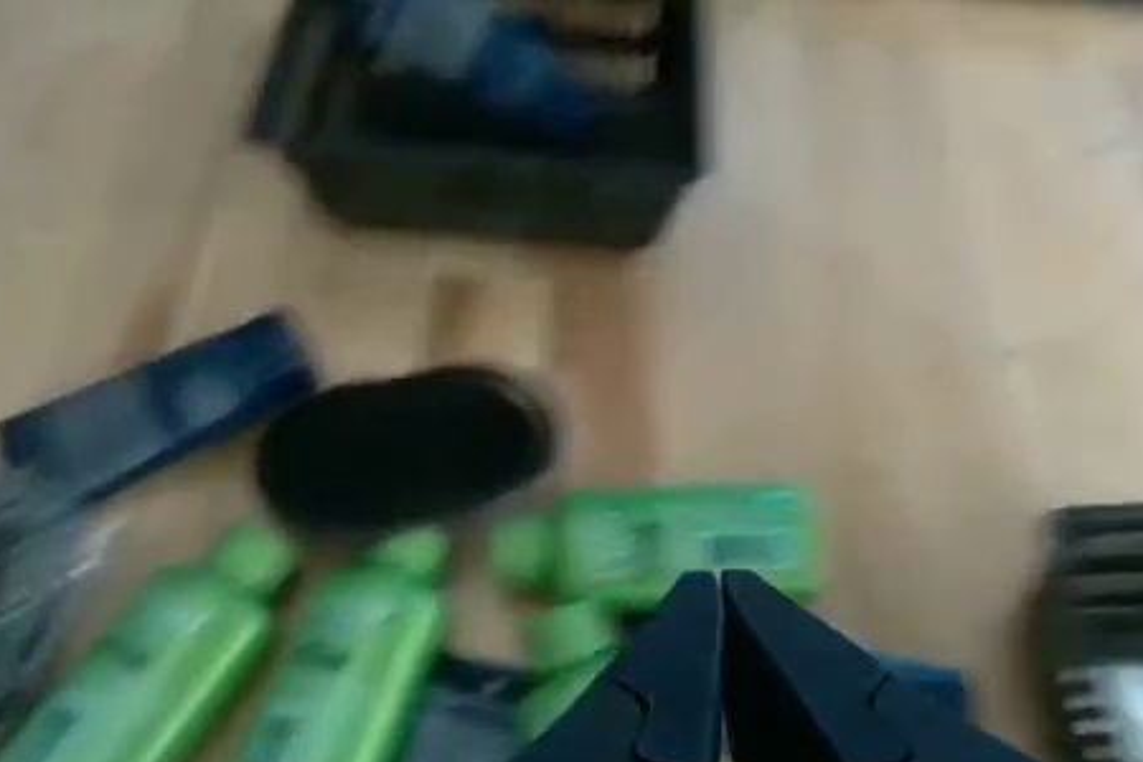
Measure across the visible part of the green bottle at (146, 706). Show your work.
True size ≈ 3.5 cm
Opposite edges: (90, 656), (192, 747)
Size in the image = √((192 - 90)² + (747 - 656)²) = 137 px
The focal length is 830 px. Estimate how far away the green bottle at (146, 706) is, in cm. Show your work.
Distance from the camera = focal length · true size / size in the image = 830 · 3.5 / 137 = 21.2 cm
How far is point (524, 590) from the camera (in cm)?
25.5
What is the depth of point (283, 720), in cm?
20.7
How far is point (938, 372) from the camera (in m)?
0.310
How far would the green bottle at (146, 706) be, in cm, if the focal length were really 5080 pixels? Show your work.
Distance from the camera = focal length · true size / size in the image = 5080 · 3.5 / 137 = 129.8 cm
